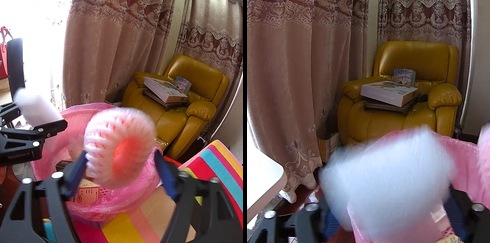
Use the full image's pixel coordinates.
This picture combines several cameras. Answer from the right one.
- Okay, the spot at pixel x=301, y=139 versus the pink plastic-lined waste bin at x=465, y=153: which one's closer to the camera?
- the pink plastic-lined waste bin at x=465, y=153
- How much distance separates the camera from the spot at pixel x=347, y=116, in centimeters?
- 110.6 cm
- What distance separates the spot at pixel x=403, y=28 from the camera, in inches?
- 62.0 in
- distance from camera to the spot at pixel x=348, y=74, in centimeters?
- 140.9 cm
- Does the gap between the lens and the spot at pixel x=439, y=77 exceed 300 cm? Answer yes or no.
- no
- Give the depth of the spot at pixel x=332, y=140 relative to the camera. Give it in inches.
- 45.4 in
